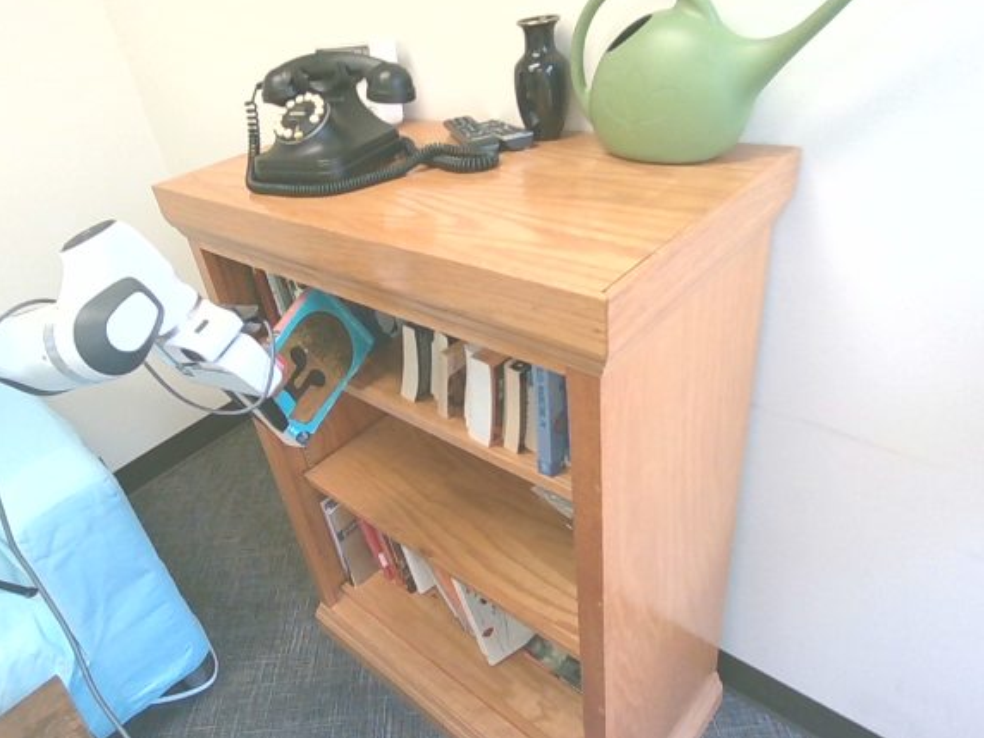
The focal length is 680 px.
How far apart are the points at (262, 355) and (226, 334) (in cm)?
4.9
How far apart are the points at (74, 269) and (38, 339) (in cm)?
8.1
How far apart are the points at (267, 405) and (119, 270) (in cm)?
26.2
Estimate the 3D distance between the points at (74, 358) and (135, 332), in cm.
6.1
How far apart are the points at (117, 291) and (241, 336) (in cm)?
14.4
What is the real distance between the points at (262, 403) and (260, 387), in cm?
9.8
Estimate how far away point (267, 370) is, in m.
0.802
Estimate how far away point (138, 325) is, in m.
0.707
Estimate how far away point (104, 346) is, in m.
0.677
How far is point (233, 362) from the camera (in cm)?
77.7
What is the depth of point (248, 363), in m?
0.786
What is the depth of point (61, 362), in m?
0.688
